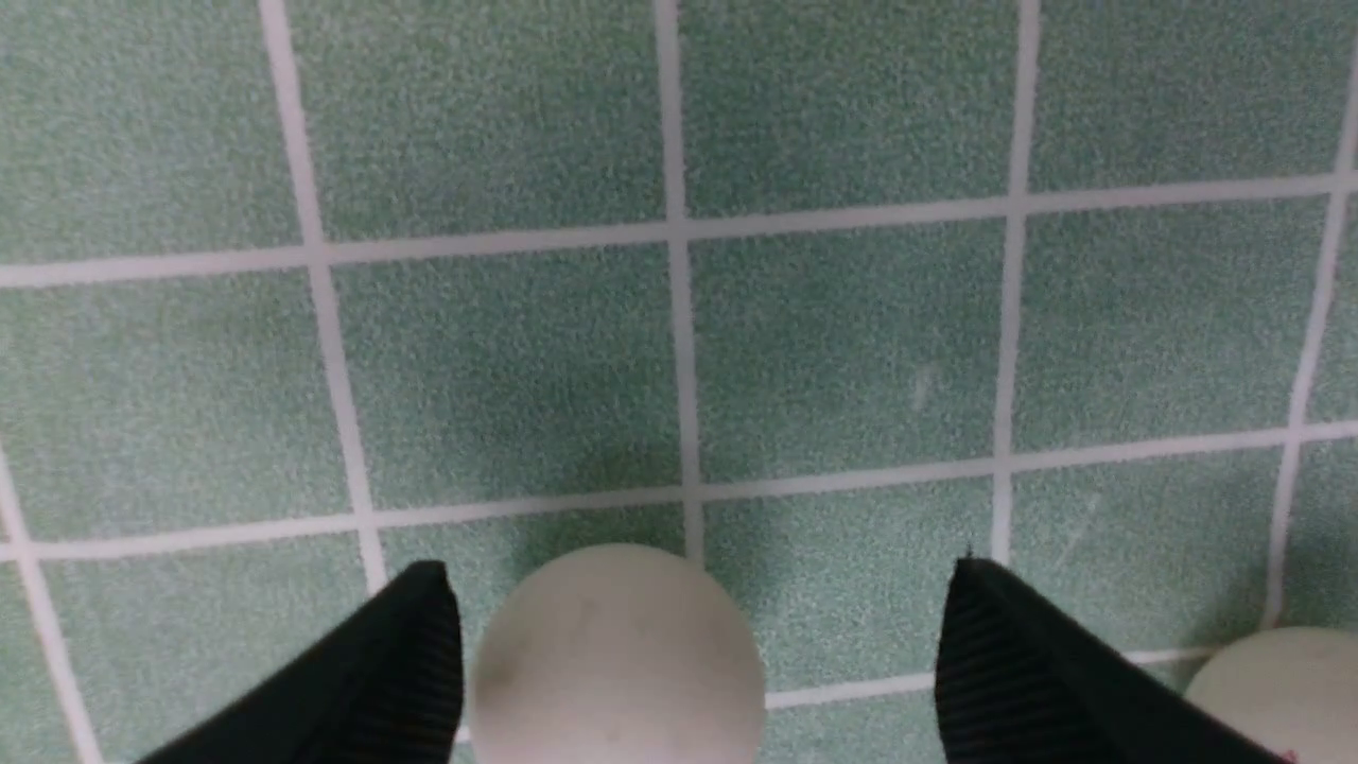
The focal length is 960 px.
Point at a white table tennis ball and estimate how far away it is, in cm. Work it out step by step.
Pixel: (620, 670)
Opposite edges: (477, 654), (758, 654)
Span in pixels = 758 − 477 = 281 px
True span ≈ 3.6 cm
Depth = focal length × true span / span in pixels = 960 × 3.6 / 281 = 12.3 cm
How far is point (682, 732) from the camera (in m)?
0.118
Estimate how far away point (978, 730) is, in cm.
10.6
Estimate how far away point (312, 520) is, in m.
0.139
